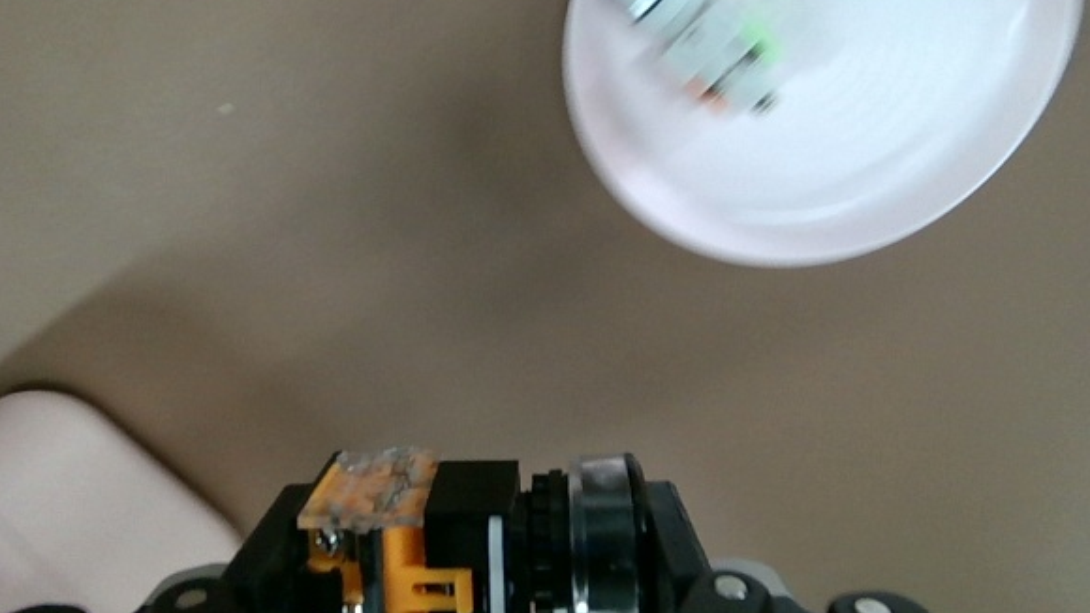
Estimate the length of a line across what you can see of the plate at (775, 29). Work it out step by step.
True size ≈ 19.1 cm
Opposite edges: (566, 29), (1077, 29)
Size in pixels = 1077 − 566 = 511 px
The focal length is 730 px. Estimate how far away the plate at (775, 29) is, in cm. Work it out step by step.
Distance from the camera = focal length × true size ÷ size in pixels = 730 × 19.1 ÷ 511 = 27.3 cm
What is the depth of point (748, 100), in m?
0.274
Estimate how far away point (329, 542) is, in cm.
13.6
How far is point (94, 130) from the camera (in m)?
0.360
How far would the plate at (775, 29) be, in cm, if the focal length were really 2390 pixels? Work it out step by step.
Distance from the camera = focal length × true size ÷ size in pixels = 2390 × 19.1 ÷ 511 = 89.3 cm
